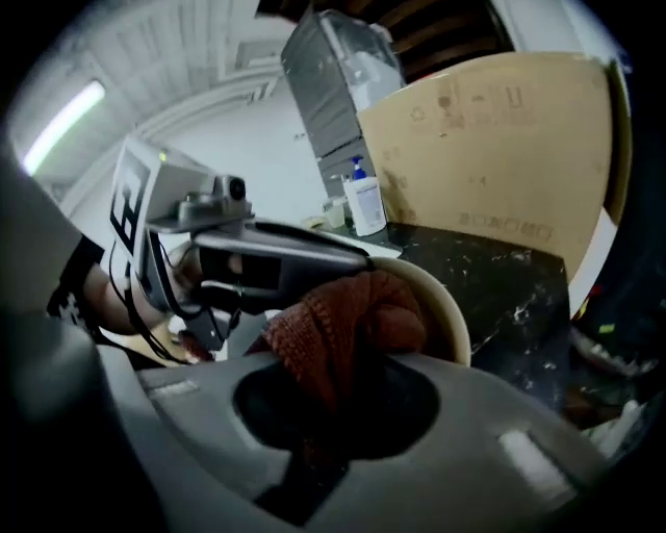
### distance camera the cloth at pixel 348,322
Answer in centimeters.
Roughly 8.6cm from the viewpoint.

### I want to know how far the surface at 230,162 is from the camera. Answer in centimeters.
174.5cm, roughly.

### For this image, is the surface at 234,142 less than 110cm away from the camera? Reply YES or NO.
NO

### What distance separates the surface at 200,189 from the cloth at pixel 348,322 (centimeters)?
Around 12.7cm, point to point.

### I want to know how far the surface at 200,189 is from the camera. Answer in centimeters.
Estimated at 8.0cm.

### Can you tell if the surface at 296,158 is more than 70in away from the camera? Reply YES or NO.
YES

